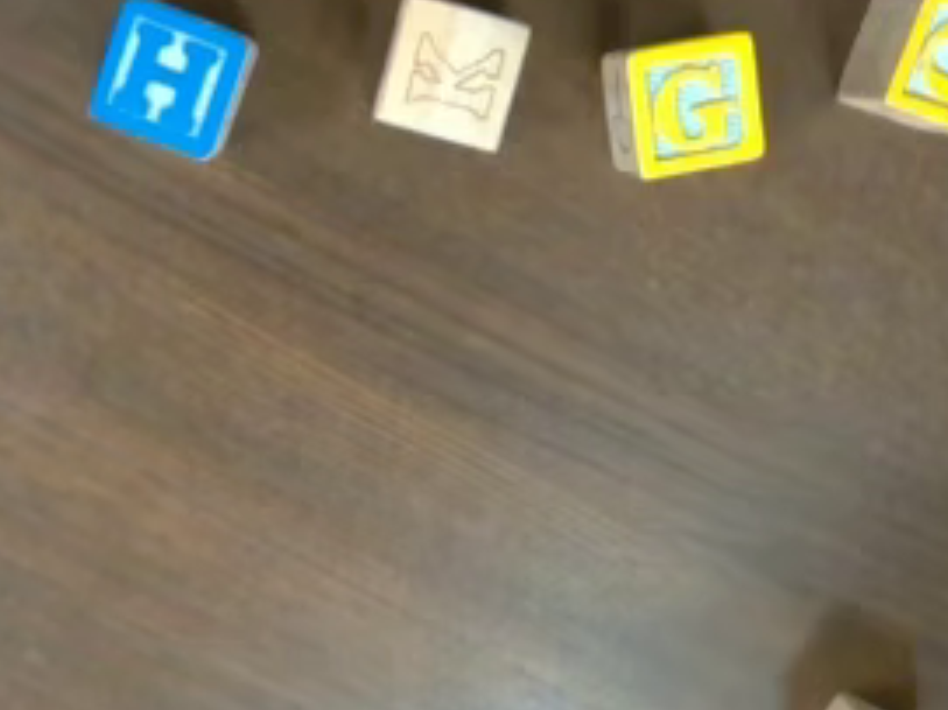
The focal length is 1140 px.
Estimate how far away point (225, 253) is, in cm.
30.4
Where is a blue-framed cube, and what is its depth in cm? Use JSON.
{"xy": [176, 68], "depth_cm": 26.3}
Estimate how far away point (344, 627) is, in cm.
33.2
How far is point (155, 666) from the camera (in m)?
0.332
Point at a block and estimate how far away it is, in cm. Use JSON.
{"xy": [456, 50], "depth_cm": 26.4}
